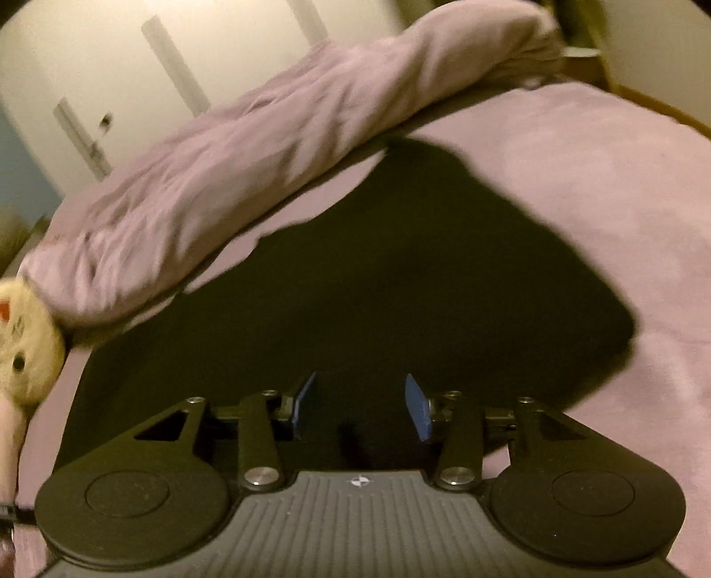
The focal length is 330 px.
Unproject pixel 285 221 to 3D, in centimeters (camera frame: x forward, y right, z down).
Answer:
(42.6, -9.9, -10.3)

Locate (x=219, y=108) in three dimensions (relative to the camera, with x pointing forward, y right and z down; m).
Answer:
(0.837, -0.437, -0.590)

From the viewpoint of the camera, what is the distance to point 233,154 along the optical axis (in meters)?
0.42

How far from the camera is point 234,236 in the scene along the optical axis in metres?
0.47

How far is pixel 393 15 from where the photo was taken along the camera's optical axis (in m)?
1.40

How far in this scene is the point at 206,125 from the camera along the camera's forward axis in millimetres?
833

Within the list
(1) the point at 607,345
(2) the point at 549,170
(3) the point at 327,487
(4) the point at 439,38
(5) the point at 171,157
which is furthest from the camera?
(5) the point at 171,157

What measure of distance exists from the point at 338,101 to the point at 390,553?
0.51 metres

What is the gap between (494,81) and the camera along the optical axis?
459 millimetres

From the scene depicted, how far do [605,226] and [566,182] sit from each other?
72mm

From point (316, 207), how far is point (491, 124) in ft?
0.88

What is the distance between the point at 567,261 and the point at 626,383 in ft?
0.28

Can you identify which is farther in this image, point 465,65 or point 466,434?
point 465,65

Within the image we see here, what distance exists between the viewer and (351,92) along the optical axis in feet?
1.41

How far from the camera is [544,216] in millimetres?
250

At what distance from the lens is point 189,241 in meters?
0.44

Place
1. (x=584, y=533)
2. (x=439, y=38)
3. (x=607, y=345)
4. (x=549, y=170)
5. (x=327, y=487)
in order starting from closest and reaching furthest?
(x=584, y=533), (x=327, y=487), (x=607, y=345), (x=549, y=170), (x=439, y=38)

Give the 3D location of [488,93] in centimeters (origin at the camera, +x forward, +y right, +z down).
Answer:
(46.3, 22.4, -35.8)

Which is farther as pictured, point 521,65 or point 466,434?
point 521,65

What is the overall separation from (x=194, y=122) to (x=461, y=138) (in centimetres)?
87.1

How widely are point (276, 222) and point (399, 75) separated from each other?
0.29 meters

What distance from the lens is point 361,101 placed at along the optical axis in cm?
42.5
